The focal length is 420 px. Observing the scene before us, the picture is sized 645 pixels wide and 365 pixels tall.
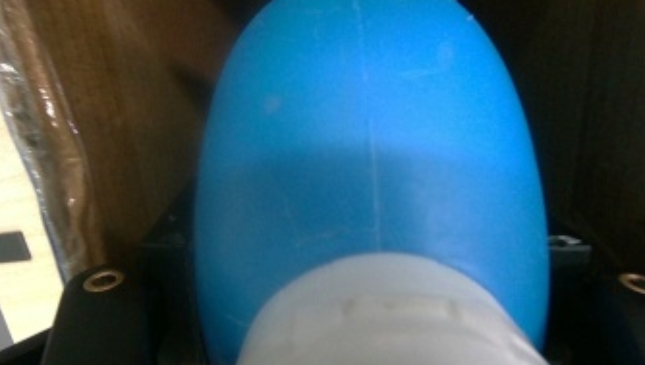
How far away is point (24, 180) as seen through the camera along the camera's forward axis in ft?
0.82

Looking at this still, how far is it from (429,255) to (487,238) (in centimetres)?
1.0

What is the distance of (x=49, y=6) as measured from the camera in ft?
0.20

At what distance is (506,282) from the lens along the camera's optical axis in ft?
0.23

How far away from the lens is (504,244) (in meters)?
0.07

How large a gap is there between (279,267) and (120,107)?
4.6 cm

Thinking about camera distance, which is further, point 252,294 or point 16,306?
point 16,306

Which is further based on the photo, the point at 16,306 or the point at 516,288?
the point at 16,306

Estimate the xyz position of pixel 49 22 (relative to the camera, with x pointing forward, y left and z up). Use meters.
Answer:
(0.062, 0.042, 0.024)

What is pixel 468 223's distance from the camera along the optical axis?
6.8 cm

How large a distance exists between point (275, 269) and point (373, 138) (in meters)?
0.03

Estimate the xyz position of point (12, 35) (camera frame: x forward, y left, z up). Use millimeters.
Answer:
(55, 42, 20)

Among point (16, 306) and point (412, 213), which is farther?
point (16, 306)

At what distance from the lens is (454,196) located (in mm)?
68

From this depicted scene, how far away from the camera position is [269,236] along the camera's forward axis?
2.67 inches

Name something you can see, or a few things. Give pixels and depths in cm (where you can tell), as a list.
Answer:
- white cap (396, 340)
- blue bottle (367, 167): 6.6 cm
- cardboard box (134, 101)

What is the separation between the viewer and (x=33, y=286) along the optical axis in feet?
0.92

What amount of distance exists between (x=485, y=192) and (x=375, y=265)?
0.02 meters
